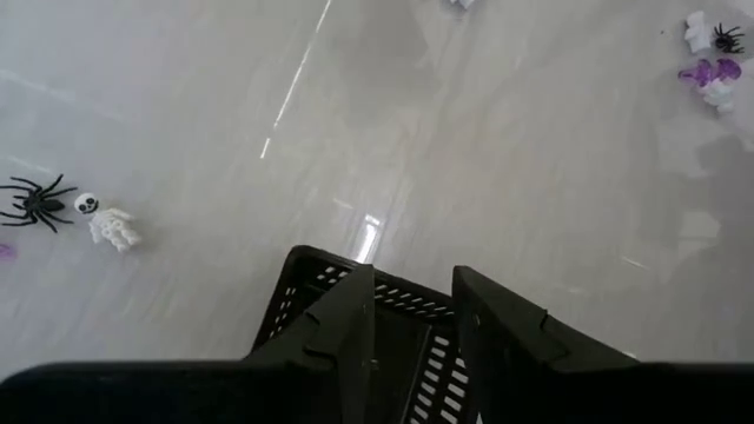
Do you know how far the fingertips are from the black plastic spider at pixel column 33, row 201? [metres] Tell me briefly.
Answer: roughly 0.207m
